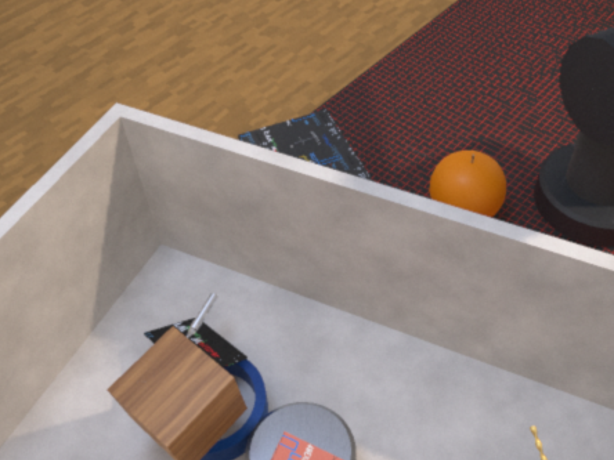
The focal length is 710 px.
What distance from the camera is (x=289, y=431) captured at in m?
0.55

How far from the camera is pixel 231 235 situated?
2.147 ft

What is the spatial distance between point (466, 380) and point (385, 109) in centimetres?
37.0

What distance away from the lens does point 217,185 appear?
1.994ft

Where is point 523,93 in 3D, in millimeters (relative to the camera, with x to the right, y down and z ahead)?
(265, -167, 861)

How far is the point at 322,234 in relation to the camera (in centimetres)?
59.0

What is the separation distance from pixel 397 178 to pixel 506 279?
27.0cm

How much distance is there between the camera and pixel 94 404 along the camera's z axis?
612 mm

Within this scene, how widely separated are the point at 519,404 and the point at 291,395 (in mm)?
193

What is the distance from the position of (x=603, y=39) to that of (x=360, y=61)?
5.774 ft

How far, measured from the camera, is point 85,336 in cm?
65.2

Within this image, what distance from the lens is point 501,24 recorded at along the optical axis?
0.96 metres

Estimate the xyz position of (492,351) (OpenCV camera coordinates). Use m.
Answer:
(0.159, 0.104, 0.600)

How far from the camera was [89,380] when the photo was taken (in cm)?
62.7
